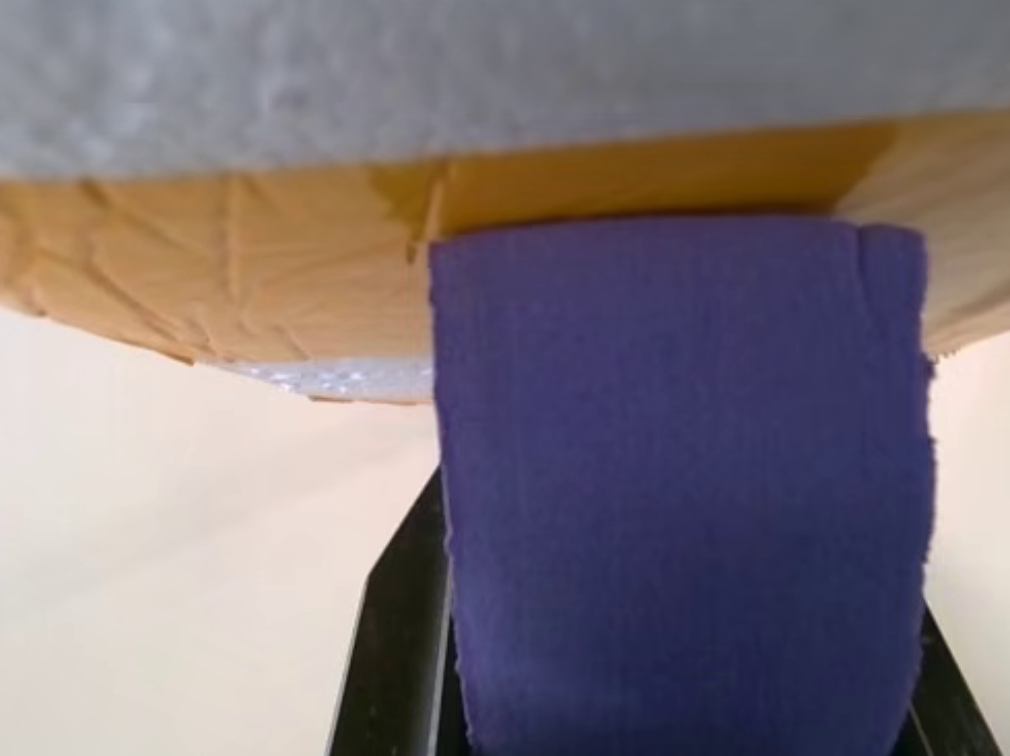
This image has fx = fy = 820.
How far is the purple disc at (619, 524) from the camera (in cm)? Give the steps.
Actual size ≈ 3.4 cm
Edges: (445, 528), (933, 517)
Size in the image = √((933 − 445)² + (528 − 517)²) = 488 px
Distance from the camera = focal length × actual size / size in the image = 820 × 3.4 / 488 = 5.7 cm
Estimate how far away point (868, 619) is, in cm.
5.6
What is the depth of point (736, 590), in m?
0.05
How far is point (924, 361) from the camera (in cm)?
5.6
